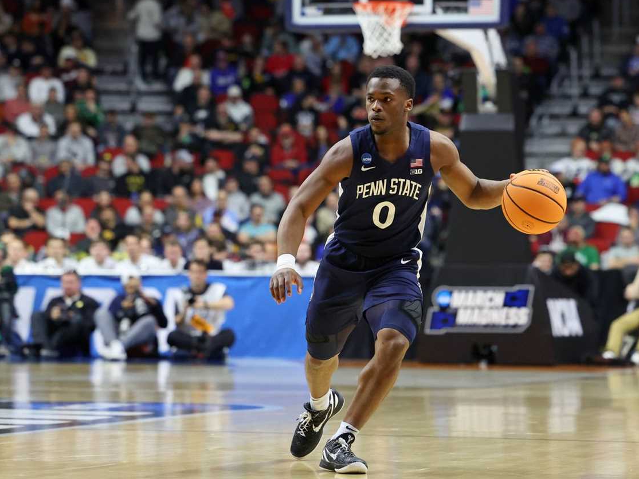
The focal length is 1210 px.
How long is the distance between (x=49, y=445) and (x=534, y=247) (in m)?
13.4

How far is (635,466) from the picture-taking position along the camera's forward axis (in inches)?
244

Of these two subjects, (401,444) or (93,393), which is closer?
(401,444)

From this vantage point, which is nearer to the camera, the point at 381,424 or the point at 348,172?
the point at 348,172

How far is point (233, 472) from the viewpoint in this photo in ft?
19.4

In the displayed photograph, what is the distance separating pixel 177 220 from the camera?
19797 millimetres

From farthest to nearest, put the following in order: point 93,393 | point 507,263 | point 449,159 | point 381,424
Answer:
point 507,263, point 93,393, point 381,424, point 449,159

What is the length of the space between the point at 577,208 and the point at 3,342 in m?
9.00

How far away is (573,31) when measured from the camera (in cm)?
2496

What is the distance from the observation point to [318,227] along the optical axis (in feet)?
64.5

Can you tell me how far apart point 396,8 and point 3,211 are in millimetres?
8852

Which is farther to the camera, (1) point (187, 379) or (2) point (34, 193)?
(2) point (34, 193)

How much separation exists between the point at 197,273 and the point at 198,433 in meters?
8.65

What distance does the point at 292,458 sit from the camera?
21.7 ft

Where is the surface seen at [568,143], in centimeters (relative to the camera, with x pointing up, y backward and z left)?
(185, -2336, -478)

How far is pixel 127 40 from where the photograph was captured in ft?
89.6

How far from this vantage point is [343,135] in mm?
22404

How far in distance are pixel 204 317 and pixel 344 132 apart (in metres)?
7.06

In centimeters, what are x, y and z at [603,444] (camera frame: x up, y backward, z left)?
(-122, -724, -169)

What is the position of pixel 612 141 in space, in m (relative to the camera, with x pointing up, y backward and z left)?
(1.75, -21.62, -5.22)

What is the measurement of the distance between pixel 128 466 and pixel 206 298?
10.4 metres

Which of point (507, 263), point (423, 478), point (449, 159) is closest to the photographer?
point (423, 478)

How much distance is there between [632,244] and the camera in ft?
59.1
